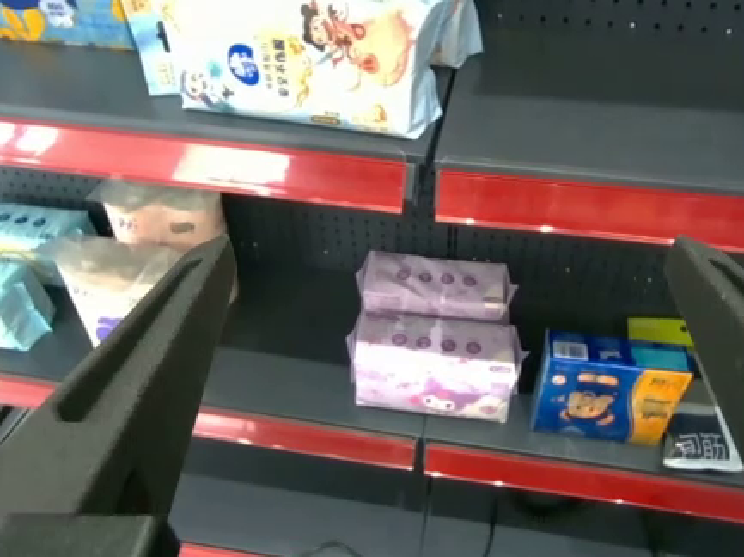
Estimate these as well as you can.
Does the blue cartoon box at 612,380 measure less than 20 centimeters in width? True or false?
True
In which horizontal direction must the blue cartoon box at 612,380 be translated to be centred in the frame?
Left
